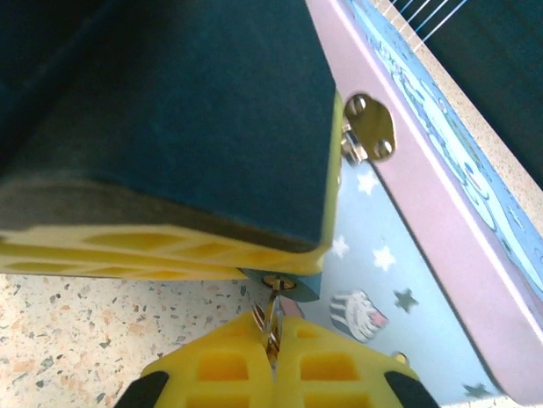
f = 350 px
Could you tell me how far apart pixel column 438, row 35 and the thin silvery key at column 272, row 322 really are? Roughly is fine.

21 in

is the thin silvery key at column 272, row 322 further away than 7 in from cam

no

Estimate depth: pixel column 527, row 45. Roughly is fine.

17 in

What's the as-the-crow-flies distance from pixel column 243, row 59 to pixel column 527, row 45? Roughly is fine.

21 in

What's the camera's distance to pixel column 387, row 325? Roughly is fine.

4 in

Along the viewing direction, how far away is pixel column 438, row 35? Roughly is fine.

19 in

